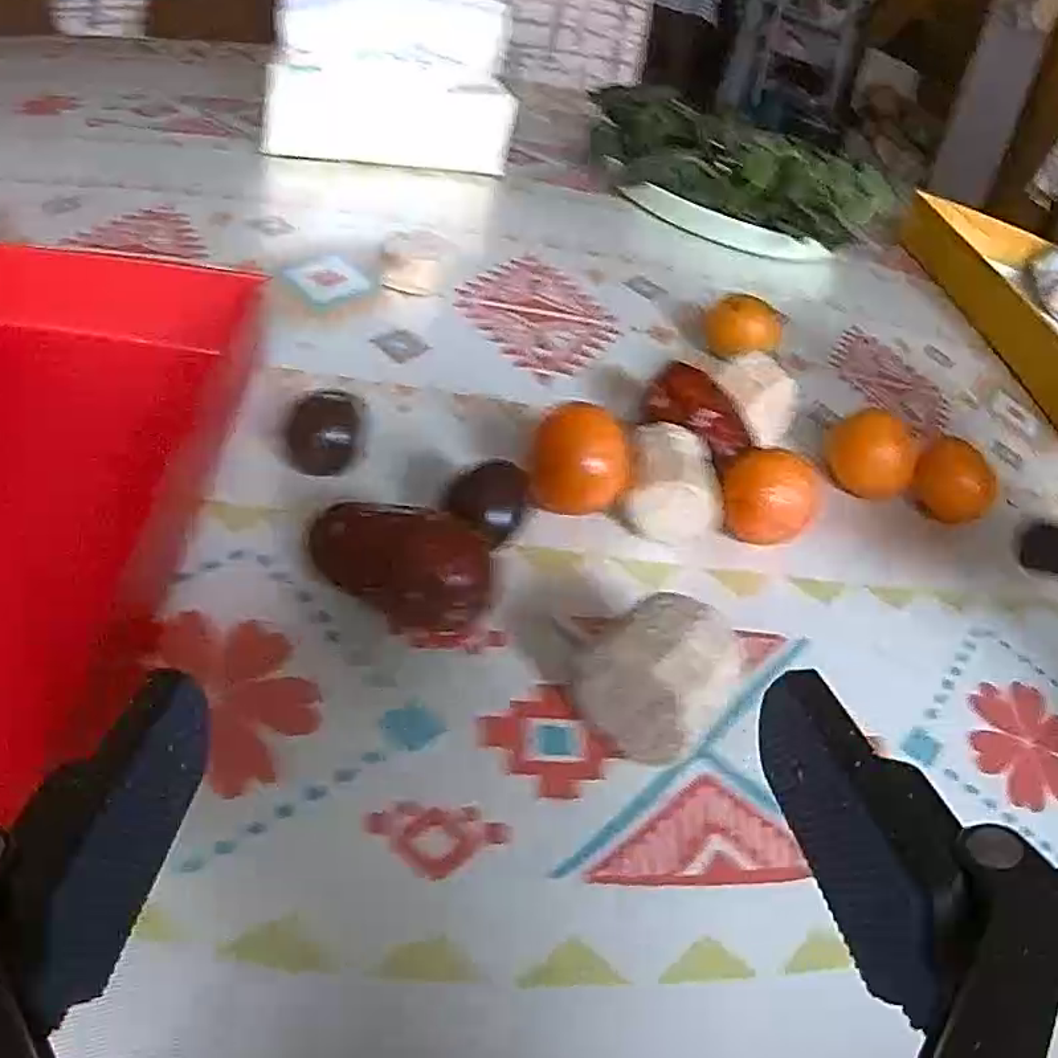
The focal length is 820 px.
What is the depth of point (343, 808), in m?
0.162
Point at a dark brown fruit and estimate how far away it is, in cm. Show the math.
Location: (323, 433)
Edge pixels: (325, 391), (325, 476)
Size in pixels = 476 - 391 = 85 px
True size ≈ 2.4 cm
Distance = focal length · true size / size in pixels = 820 · 2.4 / 85 = 23.2 cm
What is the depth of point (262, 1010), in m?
0.124
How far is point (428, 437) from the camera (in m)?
0.264
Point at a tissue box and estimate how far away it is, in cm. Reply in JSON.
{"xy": [396, 117], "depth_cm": 41.8}
